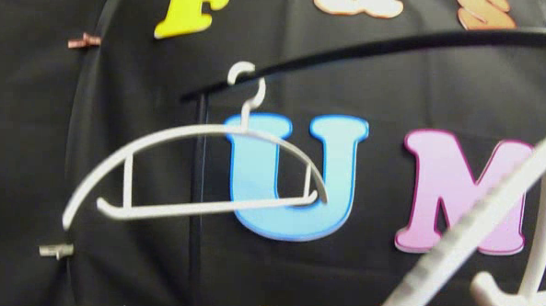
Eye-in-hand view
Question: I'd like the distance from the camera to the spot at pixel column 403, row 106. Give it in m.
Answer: 0.591

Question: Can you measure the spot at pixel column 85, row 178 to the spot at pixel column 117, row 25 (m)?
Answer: 0.618

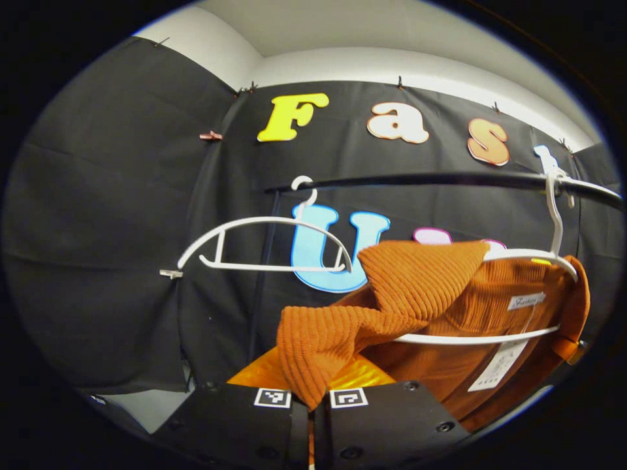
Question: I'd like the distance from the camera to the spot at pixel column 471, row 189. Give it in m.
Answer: 0.529

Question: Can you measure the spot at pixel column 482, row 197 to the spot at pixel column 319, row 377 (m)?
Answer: 0.741

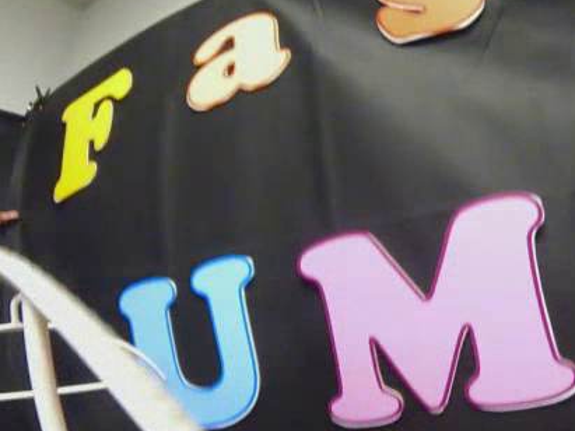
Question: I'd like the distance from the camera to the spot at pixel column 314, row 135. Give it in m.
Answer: 0.663

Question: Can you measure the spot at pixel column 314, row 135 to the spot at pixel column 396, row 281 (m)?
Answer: 0.283

